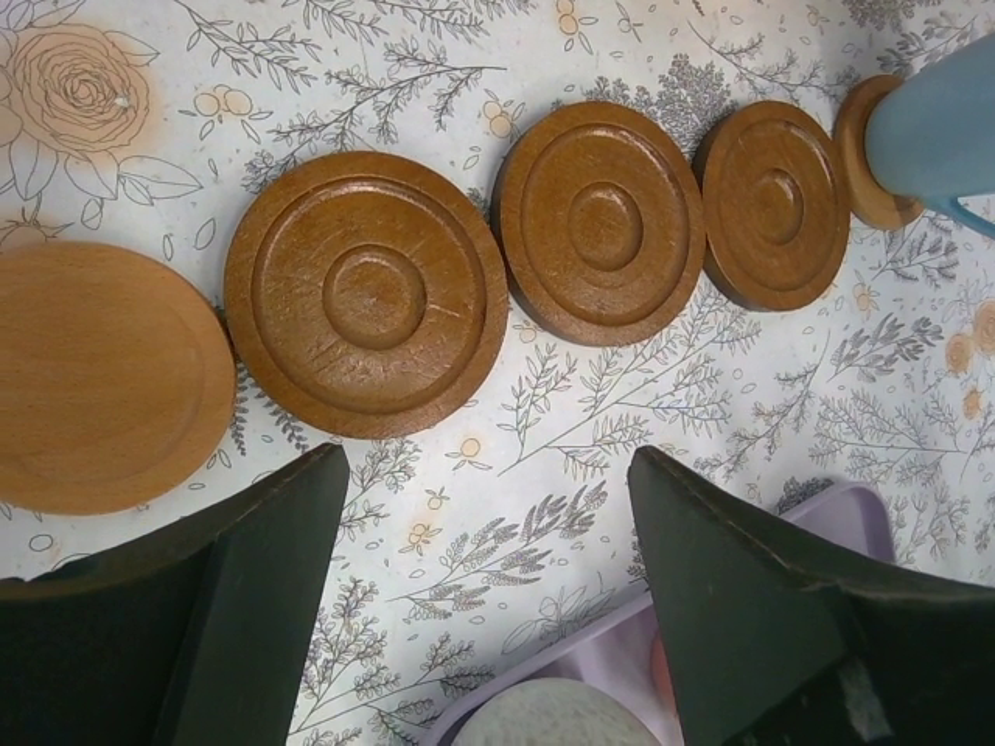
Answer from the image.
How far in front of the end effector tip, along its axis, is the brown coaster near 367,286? Roughly 9.6 centimeters
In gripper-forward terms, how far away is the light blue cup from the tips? Roughly 21.4 centimeters
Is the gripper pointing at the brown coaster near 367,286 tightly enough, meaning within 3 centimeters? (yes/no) No
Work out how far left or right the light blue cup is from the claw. 22.6 centimeters to the right
